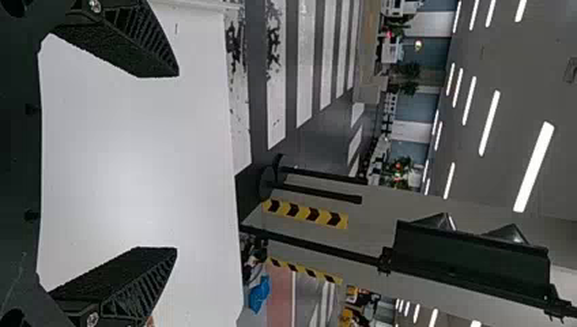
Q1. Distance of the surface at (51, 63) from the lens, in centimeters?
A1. 31.7

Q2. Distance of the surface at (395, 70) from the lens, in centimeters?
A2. 1420.9

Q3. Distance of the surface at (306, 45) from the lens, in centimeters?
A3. 324.6

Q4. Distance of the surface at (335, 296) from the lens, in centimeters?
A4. 864.3

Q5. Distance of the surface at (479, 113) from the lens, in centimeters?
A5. 646.6

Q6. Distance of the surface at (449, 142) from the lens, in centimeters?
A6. 925.8

